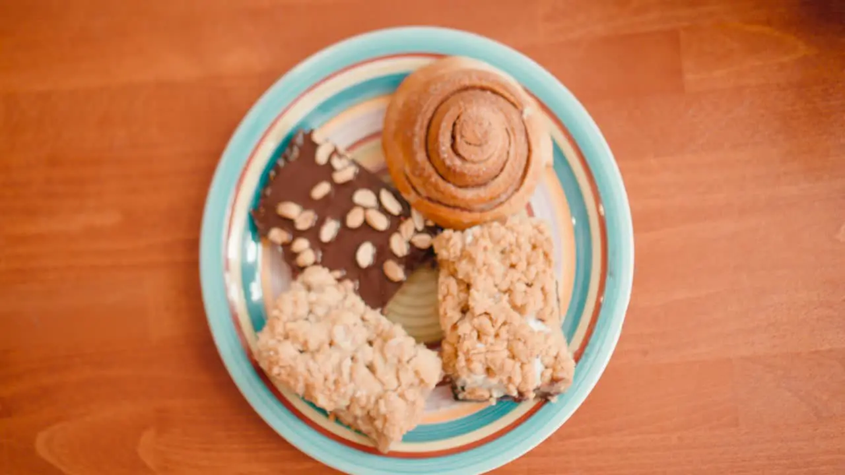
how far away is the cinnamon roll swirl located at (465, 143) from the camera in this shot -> About 44.9 cm from the camera.
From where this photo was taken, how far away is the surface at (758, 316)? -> Its depth is about 51.6 cm.
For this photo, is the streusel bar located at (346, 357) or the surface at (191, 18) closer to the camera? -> The closer one is the streusel bar located at (346, 357).
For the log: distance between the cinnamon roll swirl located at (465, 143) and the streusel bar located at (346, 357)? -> approx 12.6 cm
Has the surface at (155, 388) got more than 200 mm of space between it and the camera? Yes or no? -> Yes.
